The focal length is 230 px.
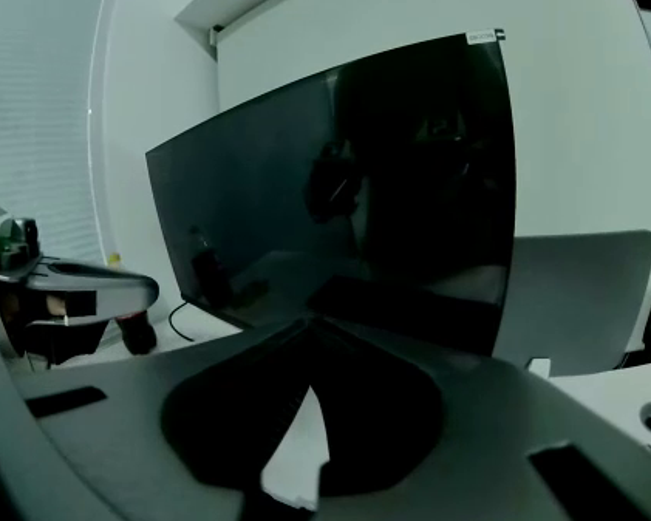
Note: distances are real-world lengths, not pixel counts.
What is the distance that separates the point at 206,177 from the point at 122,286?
0.791 ft

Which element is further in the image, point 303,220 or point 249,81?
point 249,81

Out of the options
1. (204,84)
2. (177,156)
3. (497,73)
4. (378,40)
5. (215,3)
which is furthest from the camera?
(204,84)

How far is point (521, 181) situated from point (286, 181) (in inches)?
18.91

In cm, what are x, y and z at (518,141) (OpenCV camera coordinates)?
(40.3, -22.0, 36.5)

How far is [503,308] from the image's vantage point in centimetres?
19.7

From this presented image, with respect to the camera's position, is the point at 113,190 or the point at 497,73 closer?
the point at 497,73

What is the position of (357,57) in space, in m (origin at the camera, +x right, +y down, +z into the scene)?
(0.090, -0.491, 0.441)

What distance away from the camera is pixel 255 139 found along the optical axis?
0.246m

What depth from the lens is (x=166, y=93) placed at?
562 mm

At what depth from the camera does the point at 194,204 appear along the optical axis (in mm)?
365

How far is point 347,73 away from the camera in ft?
0.551

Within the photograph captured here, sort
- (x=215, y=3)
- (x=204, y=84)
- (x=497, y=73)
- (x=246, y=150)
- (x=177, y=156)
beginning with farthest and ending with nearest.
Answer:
(x=204, y=84) → (x=215, y=3) → (x=177, y=156) → (x=246, y=150) → (x=497, y=73)

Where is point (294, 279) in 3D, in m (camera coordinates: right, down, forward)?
(-0.040, 0.025, 0.307)

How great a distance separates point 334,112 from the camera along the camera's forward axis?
0.190m

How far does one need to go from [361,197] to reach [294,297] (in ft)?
0.563

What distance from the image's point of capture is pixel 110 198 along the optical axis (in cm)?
50.3

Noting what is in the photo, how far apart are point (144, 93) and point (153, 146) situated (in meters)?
0.185

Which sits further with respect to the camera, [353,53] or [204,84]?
[204,84]

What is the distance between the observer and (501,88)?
12.2cm

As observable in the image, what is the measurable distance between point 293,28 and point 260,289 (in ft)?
2.372

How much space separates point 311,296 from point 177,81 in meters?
0.880

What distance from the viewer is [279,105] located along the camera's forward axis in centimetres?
21.3
